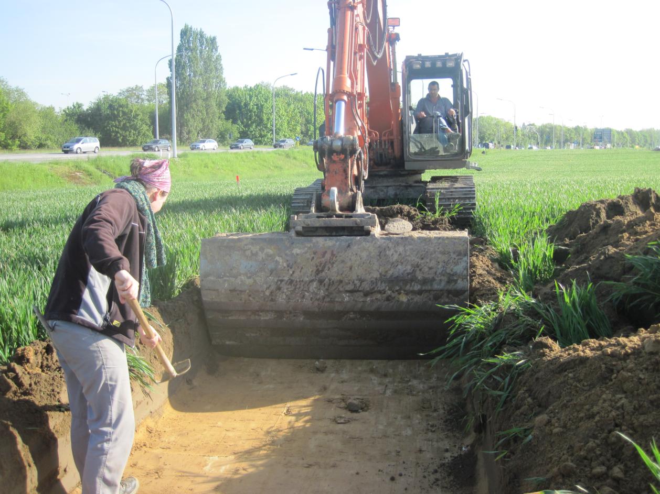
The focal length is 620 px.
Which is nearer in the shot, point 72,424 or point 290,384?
point 72,424

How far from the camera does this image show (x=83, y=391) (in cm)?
301

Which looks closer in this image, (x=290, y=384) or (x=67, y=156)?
(x=290, y=384)

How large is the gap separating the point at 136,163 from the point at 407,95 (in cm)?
644

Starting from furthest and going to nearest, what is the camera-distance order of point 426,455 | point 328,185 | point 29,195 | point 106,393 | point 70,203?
point 29,195
point 70,203
point 328,185
point 426,455
point 106,393

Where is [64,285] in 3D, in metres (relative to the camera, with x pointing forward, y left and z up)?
(3.01, 1.29, -0.19)

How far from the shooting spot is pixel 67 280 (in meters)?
3.00

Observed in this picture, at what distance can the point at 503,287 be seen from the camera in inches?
211

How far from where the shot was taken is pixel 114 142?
66.2 m

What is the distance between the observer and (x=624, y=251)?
4.45 meters

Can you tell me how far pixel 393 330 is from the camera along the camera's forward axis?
5.16 m

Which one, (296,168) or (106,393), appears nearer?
(106,393)

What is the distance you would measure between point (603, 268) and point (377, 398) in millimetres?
1902

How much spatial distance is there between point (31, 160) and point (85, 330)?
1335 inches

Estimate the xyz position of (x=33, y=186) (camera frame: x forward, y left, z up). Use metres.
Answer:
(27.31, 13.13, 2.67)

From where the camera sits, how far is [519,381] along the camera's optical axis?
3.46 meters

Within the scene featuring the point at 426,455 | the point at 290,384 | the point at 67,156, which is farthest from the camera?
the point at 67,156

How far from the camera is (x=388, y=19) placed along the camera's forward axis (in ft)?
30.0

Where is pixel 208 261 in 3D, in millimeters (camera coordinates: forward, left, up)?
(5172, 1018, -123)

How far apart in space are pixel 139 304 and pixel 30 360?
1.02 meters

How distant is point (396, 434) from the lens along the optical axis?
409cm

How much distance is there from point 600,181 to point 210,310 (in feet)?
46.8

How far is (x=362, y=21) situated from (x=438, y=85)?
2208 mm
